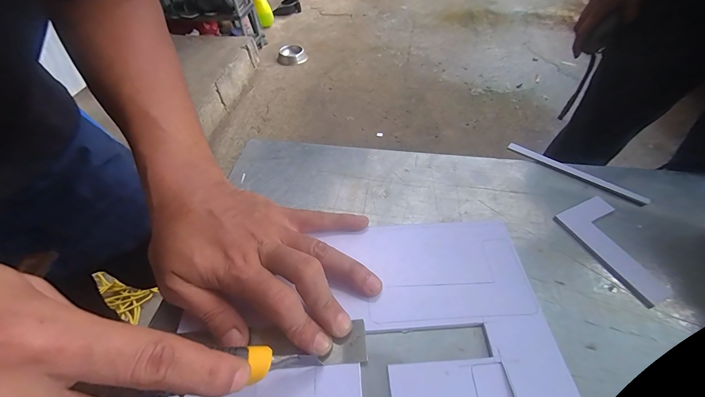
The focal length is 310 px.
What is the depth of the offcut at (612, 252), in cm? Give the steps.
Endpoints: (574, 205), (669, 296)
Actual size ~ 10.1 cm
Apparent size = sqrt((669 - 574)**2 + (296 - 205)**2) = 132 px
Depth = focal length * actual size / apparent size = 310 * 10.1 / 132 = 23.7 cm
